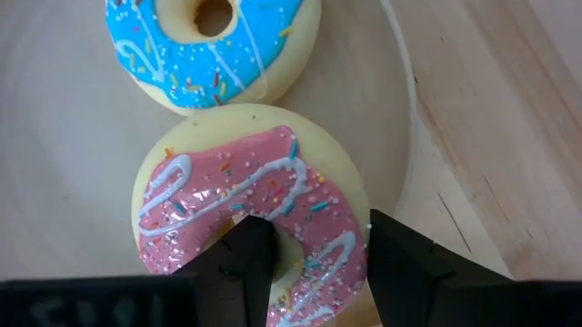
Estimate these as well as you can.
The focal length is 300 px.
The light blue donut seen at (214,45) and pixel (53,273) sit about 5 inches from each other.
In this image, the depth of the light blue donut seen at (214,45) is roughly 4 inches.
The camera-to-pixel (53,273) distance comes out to 5 inches.
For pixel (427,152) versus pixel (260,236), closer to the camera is pixel (260,236).
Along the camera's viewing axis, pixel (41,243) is 5 inches out.
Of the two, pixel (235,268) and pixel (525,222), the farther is pixel (525,222).
